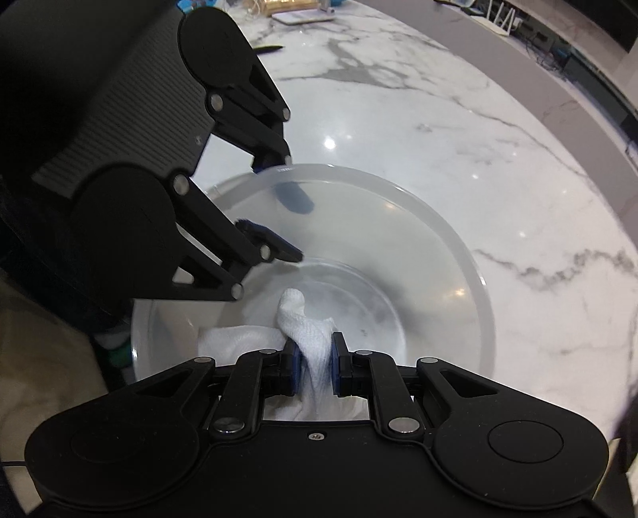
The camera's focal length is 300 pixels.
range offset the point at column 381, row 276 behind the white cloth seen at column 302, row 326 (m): 0.078
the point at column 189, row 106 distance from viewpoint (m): 0.087
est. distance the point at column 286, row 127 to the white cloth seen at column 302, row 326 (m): 0.211
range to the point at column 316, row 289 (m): 0.201
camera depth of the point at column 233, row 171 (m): 0.237
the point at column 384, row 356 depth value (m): 0.099
